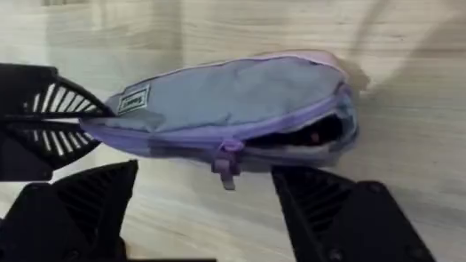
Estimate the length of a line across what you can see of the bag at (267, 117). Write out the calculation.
Real size ≈ 16.8 cm
Edges: (112, 146), (351, 102)
Size in pixels = √((351 - 112)² + (146 - 102)²) = 243 px
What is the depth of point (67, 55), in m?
0.386
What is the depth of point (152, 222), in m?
0.392
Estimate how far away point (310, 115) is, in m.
0.200
